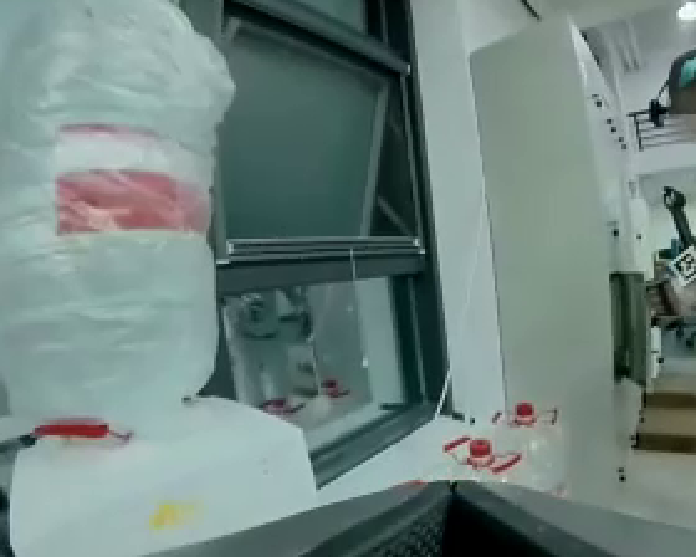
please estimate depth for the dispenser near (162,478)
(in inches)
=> about 12.6 in
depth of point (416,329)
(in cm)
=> about 164.0 cm
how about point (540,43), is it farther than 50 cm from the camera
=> yes
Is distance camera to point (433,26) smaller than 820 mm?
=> no
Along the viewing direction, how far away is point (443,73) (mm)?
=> about 1473 mm
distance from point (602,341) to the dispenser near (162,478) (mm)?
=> about 1243 mm
